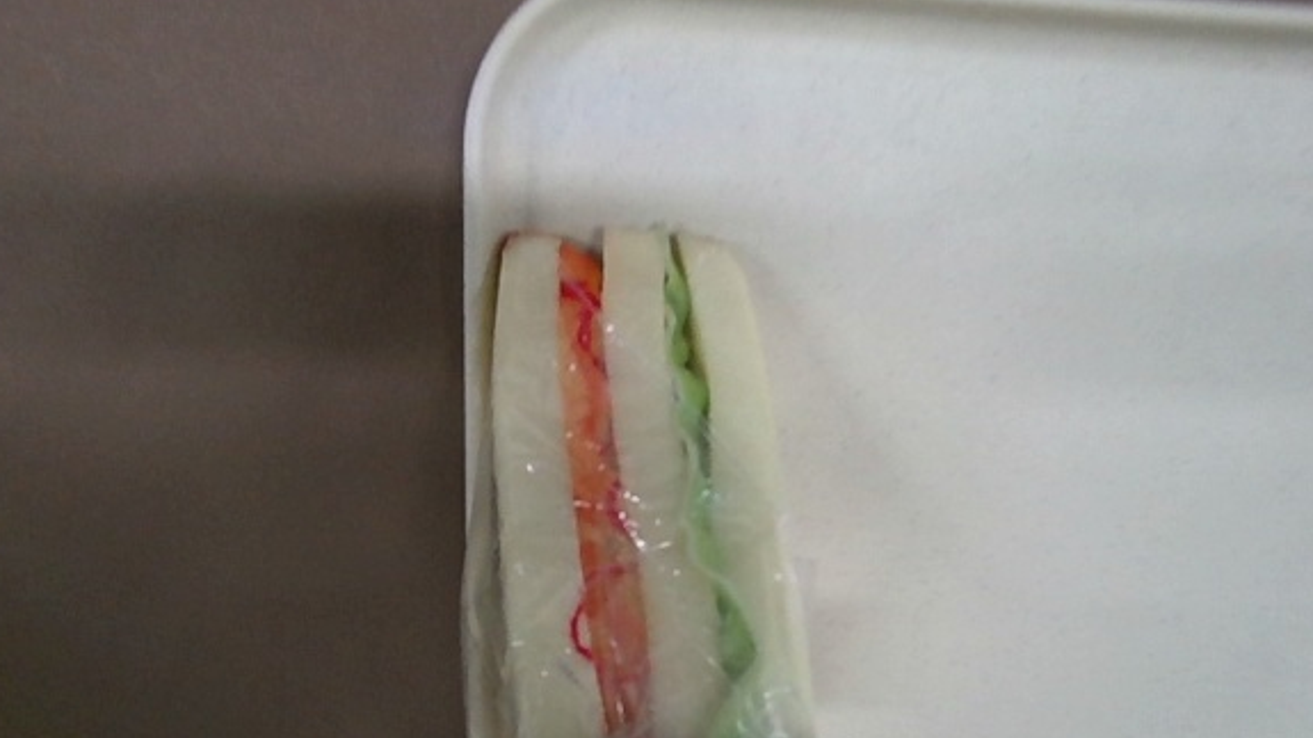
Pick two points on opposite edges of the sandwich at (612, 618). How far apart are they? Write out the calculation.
Actual span ≈ 4.5 cm
Edge pixels: (502, 628), (796, 604)
Span in the image = sqrt((796 - 502)^2 + (628 - 604)^2) = 295 px
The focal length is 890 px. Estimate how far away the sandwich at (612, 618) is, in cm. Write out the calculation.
Depth = focal length * actual span / span in the image = 890 * 4.5 / 295 = 13.6 cm
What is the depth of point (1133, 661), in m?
0.216
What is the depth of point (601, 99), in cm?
17.5
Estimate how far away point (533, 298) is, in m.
0.153
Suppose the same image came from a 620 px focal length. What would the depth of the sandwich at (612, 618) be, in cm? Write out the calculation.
Depth = focal length * actual span / span in the image = 620 * 4.5 / 295 = 9.5 cm
